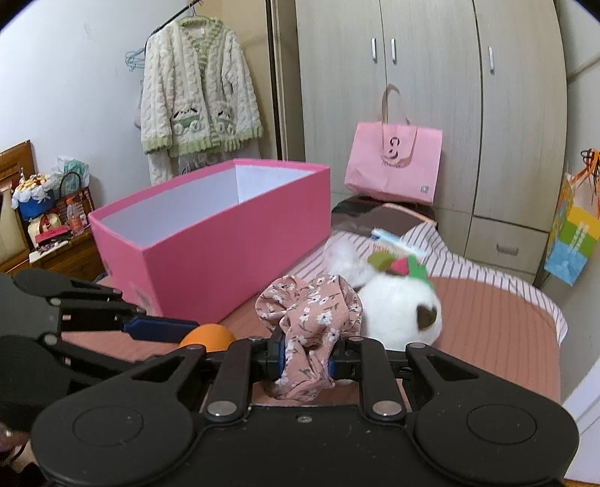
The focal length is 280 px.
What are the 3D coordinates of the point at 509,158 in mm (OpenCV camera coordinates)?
(733, -382, 744)

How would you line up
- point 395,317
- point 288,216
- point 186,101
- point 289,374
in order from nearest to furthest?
point 289,374
point 395,317
point 288,216
point 186,101

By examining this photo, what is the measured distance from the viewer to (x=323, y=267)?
36.5cm

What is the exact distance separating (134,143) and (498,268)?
6.562ft

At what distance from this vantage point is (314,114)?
1025 mm

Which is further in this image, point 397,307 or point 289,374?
point 397,307

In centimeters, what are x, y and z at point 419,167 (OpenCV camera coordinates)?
(37.9, -32.0, 81.9)

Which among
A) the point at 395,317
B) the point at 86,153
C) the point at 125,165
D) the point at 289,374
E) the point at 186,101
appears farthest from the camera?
the point at 125,165

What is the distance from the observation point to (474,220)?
92.3 centimetres

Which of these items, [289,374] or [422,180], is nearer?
[289,374]

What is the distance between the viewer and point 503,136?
718 mm

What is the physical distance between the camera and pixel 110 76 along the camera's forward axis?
101.3 centimetres

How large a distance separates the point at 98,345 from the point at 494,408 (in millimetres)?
339

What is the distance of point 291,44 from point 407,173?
899mm

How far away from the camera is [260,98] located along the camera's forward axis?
1.200 meters

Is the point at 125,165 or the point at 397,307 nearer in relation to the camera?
the point at 397,307

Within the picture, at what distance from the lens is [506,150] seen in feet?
2.413

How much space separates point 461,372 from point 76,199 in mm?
1627

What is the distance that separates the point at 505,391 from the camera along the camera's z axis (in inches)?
2.13

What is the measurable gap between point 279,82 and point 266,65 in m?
0.119

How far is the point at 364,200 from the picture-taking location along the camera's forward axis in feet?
3.216

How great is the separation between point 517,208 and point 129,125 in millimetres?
1974

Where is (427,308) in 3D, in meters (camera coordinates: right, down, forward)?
(0.090, 0.032, 0.188)
